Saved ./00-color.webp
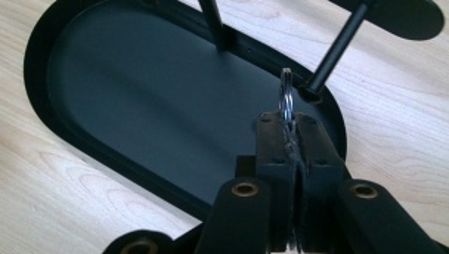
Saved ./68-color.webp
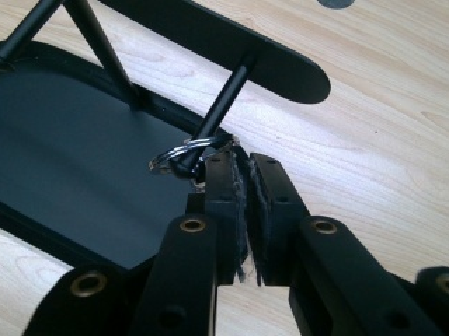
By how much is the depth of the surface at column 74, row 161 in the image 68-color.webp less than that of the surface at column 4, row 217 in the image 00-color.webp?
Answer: 0.044 m.
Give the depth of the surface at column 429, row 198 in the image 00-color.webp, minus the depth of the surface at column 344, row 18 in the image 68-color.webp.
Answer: -0.047 m.
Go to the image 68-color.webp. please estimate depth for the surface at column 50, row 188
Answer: Approximately 0.266 m.
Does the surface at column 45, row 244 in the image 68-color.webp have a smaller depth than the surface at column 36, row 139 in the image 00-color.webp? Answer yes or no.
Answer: Yes.
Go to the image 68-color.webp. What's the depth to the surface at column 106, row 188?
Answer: Approximately 0.268 m.
